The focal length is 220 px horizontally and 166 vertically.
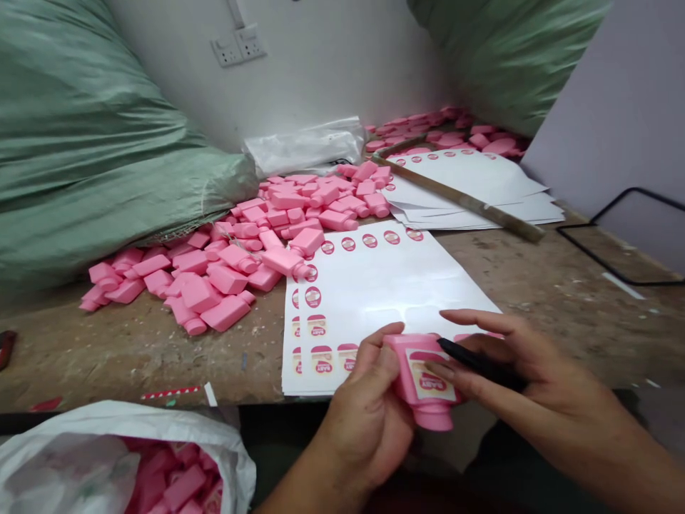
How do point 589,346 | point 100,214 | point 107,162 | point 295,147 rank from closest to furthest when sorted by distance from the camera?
1. point 589,346
2. point 100,214
3. point 107,162
4. point 295,147

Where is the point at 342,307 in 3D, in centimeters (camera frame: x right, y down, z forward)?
(-0.4, 9.5, 32.2)

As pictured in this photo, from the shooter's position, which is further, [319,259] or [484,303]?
[319,259]

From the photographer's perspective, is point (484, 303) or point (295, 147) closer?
point (484, 303)

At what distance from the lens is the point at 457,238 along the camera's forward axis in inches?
17.77

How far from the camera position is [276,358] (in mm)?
293

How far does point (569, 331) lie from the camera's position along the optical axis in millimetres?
315

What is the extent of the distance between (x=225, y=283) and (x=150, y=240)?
9.77 inches

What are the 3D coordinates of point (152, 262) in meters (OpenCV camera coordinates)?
(-0.404, 0.017, 0.404)

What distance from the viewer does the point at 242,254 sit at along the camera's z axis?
14.71 inches

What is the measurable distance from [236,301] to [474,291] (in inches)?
13.48

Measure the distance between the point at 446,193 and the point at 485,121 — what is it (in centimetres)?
34.7

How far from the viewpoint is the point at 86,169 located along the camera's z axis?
1.315 ft

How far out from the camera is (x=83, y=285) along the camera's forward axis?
1.453 feet

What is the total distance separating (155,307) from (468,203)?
0.674 m

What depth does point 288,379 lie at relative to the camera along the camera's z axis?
0.829 feet

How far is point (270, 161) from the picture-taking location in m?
0.694

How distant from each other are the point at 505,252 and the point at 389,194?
0.944 feet

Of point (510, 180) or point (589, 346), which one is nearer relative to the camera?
point (589, 346)

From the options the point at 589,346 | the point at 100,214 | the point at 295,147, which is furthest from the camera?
the point at 295,147

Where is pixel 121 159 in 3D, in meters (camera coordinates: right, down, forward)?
(-0.532, -0.313, 0.442)

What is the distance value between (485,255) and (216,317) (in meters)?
0.445

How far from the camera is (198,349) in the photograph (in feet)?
1.004
